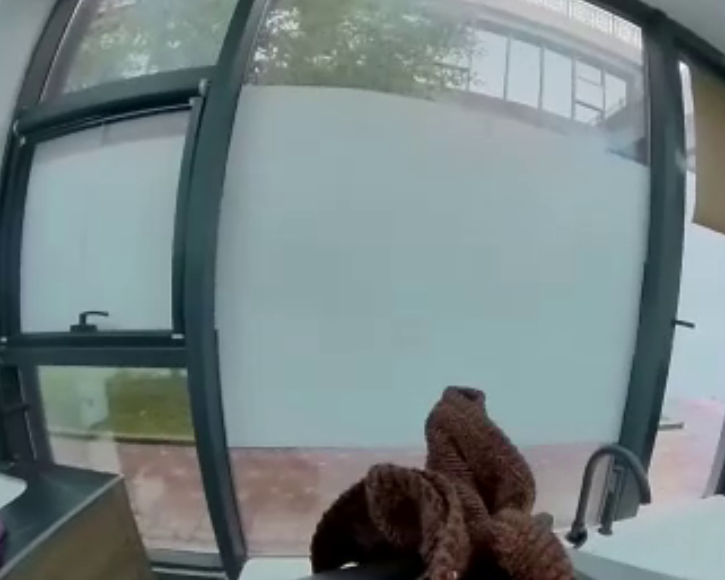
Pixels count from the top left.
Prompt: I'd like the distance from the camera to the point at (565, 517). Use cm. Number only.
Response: 104.1

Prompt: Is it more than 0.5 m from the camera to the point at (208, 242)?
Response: Yes.

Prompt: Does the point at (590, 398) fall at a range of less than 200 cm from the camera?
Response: Yes.

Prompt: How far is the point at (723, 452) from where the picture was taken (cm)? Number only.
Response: 102.7

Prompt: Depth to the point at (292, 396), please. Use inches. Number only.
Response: 43.7

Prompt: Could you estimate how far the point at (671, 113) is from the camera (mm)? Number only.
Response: 1062

